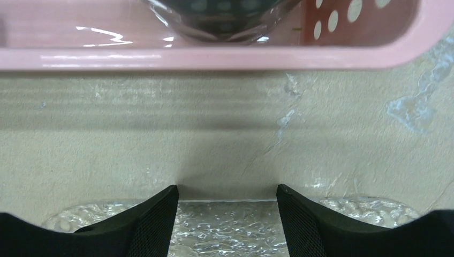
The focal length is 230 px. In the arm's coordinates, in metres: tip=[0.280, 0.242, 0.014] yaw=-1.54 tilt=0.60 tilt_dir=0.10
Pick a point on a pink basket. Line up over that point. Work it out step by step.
Pink basket: pixel (89, 35)
Going straight down, the gripper lands at: (227, 184)
Gap right in the image ~ -0.082 m
Gap up in the image ~ 0.093 m
Image right, in the arm's axes = (cos(yaw), sin(yaw)) = (cos(-1.54), sin(-1.54)) = (0.031, -1.000)
Image up, in the arm's axes = (-sin(yaw), cos(yaw)) = (1.000, 0.031)
Move = gap right * image right + gap up * image up = -0.082 * (0.031, -1.000) + 0.093 * (1.000, 0.031) = (0.090, 0.085) m
Goal = tip + move = (0.280, 0.242) + (0.090, 0.085) = (0.370, 0.327) m
Length of the move = sqrt(0.090**2 + 0.085**2) = 0.124 m
Lined up already (within 0.02 m)? 0.124 >= 0.02, so no
